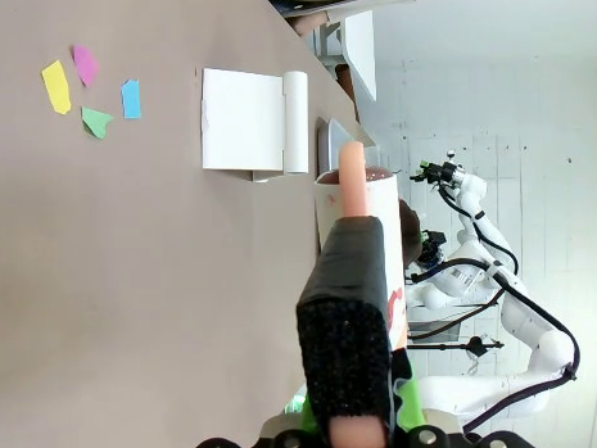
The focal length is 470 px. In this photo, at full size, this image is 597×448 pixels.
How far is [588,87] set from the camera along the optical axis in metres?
3.68

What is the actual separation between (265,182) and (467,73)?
13.262 ft

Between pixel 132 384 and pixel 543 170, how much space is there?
428.6 cm

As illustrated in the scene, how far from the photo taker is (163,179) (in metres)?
0.39

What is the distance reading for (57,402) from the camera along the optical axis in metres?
0.25

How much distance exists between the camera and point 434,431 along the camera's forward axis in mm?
95

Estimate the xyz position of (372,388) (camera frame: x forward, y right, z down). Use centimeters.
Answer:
(9.1, 1.5, 3.4)

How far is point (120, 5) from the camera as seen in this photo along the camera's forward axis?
1.040 ft

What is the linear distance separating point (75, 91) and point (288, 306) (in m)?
0.49

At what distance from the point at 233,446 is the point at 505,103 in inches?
176.21

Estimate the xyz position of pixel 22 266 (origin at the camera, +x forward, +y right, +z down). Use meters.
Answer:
(0.238, -0.161, 0.024)

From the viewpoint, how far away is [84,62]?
286 mm

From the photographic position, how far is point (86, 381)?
0.28m

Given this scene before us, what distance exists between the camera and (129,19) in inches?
12.95

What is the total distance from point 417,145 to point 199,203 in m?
4.04

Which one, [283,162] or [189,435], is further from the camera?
[283,162]

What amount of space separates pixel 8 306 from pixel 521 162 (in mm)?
4347

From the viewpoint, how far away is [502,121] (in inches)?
156.39

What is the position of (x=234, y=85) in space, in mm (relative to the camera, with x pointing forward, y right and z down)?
(461, -66, -141)

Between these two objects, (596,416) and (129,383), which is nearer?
(129,383)

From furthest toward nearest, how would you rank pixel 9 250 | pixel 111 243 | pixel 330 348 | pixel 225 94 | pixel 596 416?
pixel 596 416 > pixel 225 94 > pixel 111 243 > pixel 9 250 > pixel 330 348

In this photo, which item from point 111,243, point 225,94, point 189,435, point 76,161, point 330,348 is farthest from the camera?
point 225,94

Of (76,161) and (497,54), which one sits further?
(497,54)
